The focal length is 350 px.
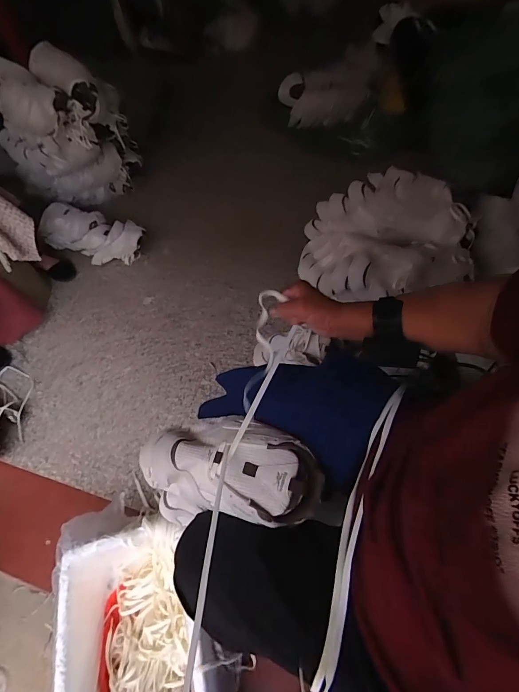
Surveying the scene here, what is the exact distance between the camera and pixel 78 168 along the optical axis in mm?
1384

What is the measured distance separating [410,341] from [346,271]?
42.8 centimetres

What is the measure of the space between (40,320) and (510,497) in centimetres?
139.2

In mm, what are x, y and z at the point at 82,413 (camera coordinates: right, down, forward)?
(-522, 200, 1040)

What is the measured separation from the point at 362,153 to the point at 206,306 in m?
0.914

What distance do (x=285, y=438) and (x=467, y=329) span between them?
263 mm

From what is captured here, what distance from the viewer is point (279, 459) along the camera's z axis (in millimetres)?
466

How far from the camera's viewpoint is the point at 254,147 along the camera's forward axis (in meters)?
1.588

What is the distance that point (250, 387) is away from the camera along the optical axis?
0.444 metres

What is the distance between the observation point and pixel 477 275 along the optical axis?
897 millimetres

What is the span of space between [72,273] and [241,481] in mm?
1224

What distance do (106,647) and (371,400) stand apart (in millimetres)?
721

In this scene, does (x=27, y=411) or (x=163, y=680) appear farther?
(x=27, y=411)

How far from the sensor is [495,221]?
0.896 m

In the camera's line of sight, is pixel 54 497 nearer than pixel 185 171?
Yes

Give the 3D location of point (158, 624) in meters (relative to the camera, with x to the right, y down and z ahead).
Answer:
(-0.195, 0.537, 0.679)

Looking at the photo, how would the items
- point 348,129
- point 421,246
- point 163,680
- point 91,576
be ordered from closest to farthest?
point 163,680, point 91,576, point 421,246, point 348,129

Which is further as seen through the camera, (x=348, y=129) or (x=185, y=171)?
(x=185, y=171)

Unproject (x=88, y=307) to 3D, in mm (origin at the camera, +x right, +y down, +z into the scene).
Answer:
(-612, -138, 1258)

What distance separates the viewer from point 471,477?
0.287 meters

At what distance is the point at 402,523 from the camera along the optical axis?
1.120ft

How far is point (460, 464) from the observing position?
0.993 feet

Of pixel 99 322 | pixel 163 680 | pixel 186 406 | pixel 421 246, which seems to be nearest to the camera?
pixel 163 680
